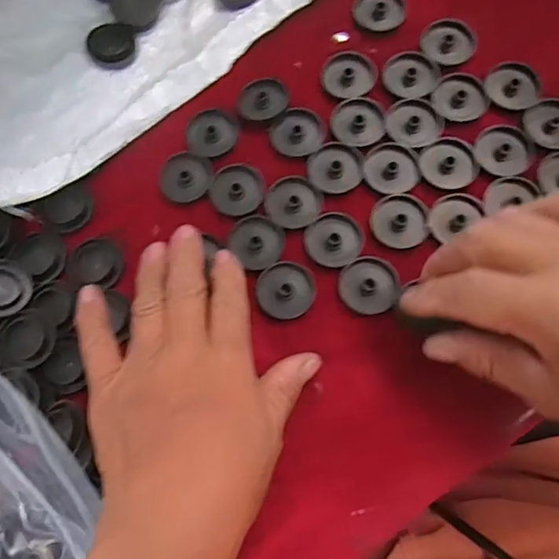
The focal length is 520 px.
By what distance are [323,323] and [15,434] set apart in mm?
175

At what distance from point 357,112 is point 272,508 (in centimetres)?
23.8

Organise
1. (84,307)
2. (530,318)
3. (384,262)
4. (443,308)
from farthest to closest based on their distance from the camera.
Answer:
(384,262), (84,307), (443,308), (530,318)

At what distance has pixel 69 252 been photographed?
312 mm

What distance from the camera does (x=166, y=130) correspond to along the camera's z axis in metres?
0.331

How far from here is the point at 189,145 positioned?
1.064 ft

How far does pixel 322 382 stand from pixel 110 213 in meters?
0.164

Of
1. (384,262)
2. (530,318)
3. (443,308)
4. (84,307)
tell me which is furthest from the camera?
(384,262)

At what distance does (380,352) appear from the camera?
286 millimetres

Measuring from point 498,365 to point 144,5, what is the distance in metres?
0.309

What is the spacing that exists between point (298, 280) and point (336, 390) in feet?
0.214

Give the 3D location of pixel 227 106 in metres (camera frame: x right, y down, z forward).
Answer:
(-0.033, -0.110, 0.329)

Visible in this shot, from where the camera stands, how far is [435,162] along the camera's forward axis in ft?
1.024

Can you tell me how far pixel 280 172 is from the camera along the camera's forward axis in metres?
0.316

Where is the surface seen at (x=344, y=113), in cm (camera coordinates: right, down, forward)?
(4.1, -10.4, 32.4)

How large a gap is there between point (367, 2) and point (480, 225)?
0.633 feet

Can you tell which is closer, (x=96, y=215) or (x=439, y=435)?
(x=439, y=435)

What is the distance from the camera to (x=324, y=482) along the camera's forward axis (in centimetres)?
27.6

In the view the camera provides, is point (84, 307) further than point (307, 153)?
No

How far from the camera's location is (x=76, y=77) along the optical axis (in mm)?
337

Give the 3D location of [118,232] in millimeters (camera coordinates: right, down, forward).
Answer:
(-98, -29, 315)

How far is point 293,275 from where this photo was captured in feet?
0.980

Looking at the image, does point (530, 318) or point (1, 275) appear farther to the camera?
point (1, 275)
